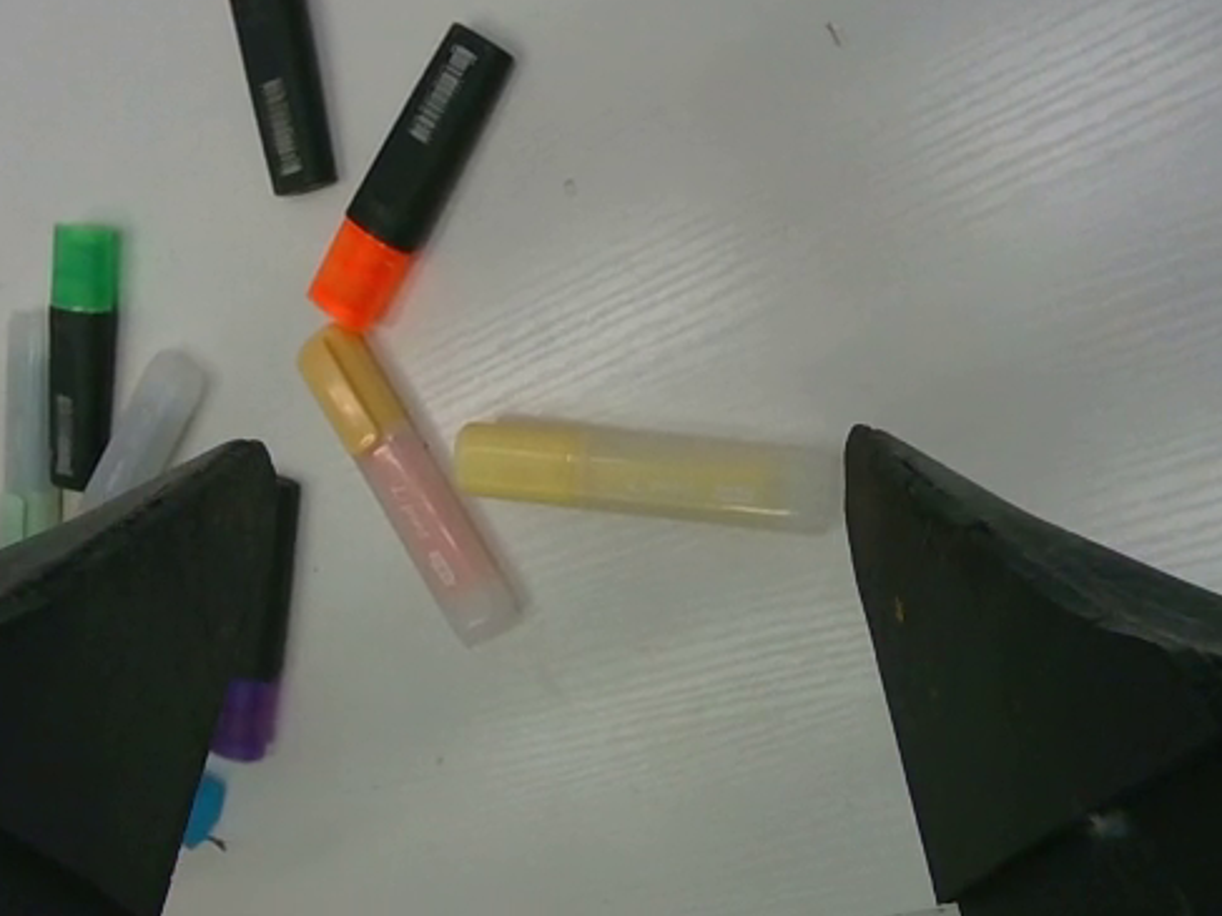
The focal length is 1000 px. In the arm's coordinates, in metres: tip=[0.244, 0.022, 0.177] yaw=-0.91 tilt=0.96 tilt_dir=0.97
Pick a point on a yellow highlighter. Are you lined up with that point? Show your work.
Yellow highlighter: at (766, 485)
Going straight down, the gripper lands at: (783, 400)
Offset right in the image ≈ -0.003 m
Offset up in the image ≈ -0.023 m
Image right, in the arm's axes = (cos(yaw), sin(yaw)) = (cos(-0.91), sin(-0.91)) = (0.614, -0.790)
Image up, in the arm's axes = (-sin(yaw), cos(yaw)) = (0.790, 0.614)
Move = offset right × image right + offset up × image up = -0.003 × (0.614, -0.790) + (-0.023) × (0.790, 0.614) = (-0.020, -0.012) m
Target = tip + move = (0.244, 0.022) + (-0.020, -0.012) = (0.224, 0.010) m
Distance to move = √((-0.020)² + (-0.012)²) = 0.023 m
Lined up (within 0.02 m)? 0.023 ≥ 0.02, so no
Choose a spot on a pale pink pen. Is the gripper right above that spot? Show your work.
Pale pink pen: at (347, 382)
Going straight down, the gripper lands at: (783, 400)
Offset right in the image ≈ -0.143 m
Offset up in the image ≈ 0.006 m
Image right, in the arm's axes = (cos(yaw), sin(yaw)) = (cos(-0.91), sin(-0.91)) = (0.614, -0.790)
Image up, in the arm's axes = (-sin(yaw), cos(yaw)) = (0.790, 0.614)
Move = offset right × image right + offset up × image up = -0.143 × (0.614, -0.790) + 0.006 × (0.790, 0.614) = (-0.083, 0.117) m
Target = tip + move = (0.244, 0.022) + (-0.083, 0.117) = (0.161, 0.139) m
Distance to move = √((-0.083)² + 0.117²) = 0.143 m
Lined up (within 0.02 m)? 0.143 ≥ 0.02, so no
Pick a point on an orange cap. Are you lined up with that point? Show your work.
Orange cap: at (352, 289)
Going straight down, the gripper lands at: (783, 400)
Offset right in the image ≈ -0.139 m
Offset up in the image ≈ 0.036 m
Image right, in the arm's axes = (cos(yaw), sin(yaw)) = (cos(-0.91), sin(-0.91)) = (0.614, -0.790)
Image up, in the arm's axes = (-sin(yaw), cos(yaw)) = (0.790, 0.614)
Move = offset right × image right + offset up × image up = -0.139 × (0.614, -0.790) + 0.036 × (0.790, 0.614) = (-0.057, 0.132) m
Target = tip + move = (0.244, 0.022) + (-0.057, 0.132) = (0.187, 0.154) m
Distance to move = √((-0.057)² + 0.132²) = 0.144 m
Lined up (within 0.02 m)? 0.144 ≥ 0.02, so no
